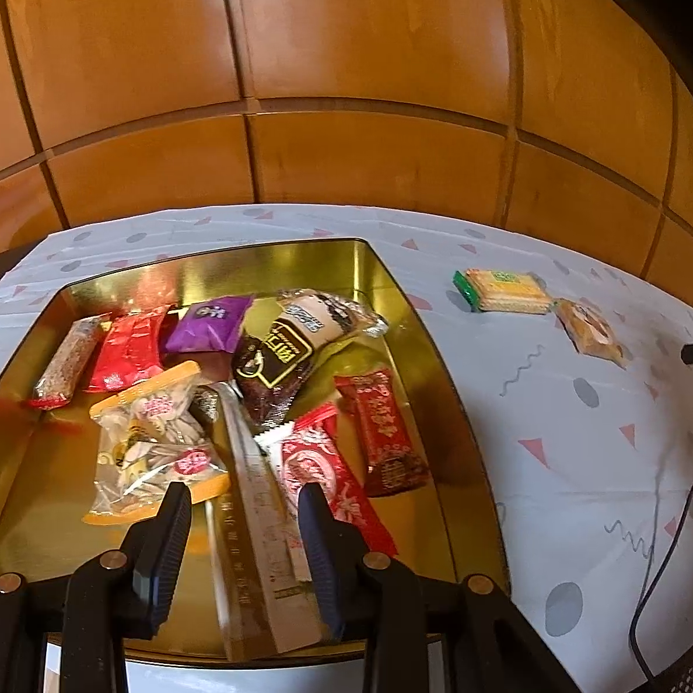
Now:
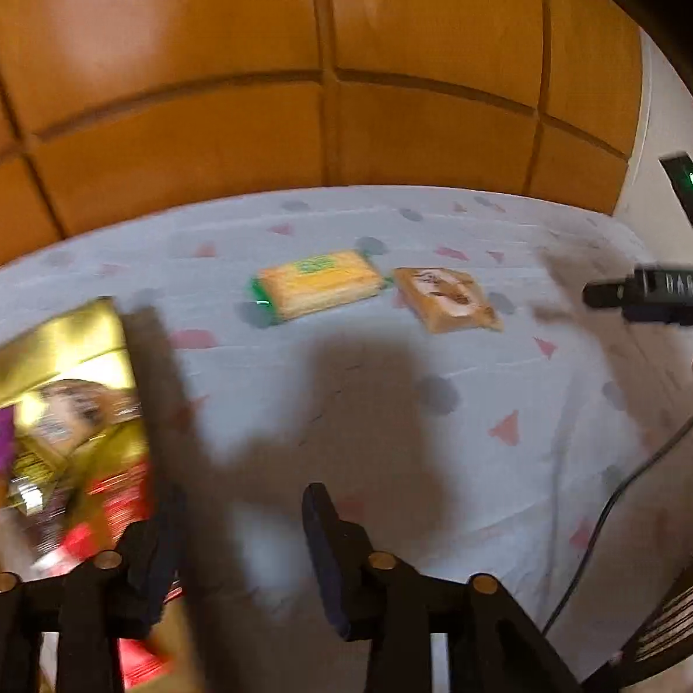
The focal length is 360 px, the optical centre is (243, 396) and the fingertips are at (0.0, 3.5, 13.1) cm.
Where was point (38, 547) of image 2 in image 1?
[258, 422]
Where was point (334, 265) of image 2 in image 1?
[518, 281]
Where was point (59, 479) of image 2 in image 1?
[298, 365]
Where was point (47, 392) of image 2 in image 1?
[287, 295]
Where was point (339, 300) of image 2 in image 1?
[521, 307]
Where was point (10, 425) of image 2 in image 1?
[240, 312]
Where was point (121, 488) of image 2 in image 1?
[367, 384]
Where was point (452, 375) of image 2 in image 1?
[595, 384]
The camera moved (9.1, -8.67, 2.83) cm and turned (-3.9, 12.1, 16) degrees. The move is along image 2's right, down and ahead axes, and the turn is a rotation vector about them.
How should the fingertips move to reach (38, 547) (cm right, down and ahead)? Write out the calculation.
In image 1: (258, 422)
Lens distortion: too large to triangulate
Depth by eye ~ 17.7 cm
Right of the camera ~ -12.3 cm
Down from the camera ~ 9.1 cm
From the fingertips = (right, down, depth) - fingertips = (-12.3, 9.1, 17.7) - (0.0, 3.5, 13.1) = (-12.3, 5.6, 4.6) cm
Is that point where the fingertips would close? no
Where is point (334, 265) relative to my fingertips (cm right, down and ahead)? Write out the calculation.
In image 1: (518, 281)
Lens distortion: too large to triangulate
Depth by eye ~ 26.8 cm
Right of the camera ~ 7.3 cm
Down from the camera ~ -10.5 cm
From the fingertips = (right, down, depth) - fingertips = (7.3, -10.5, 26.8) - (0.0, 3.5, 13.1) = (7.3, -14.0, 13.7) cm
Is that point where the fingertips would close? no
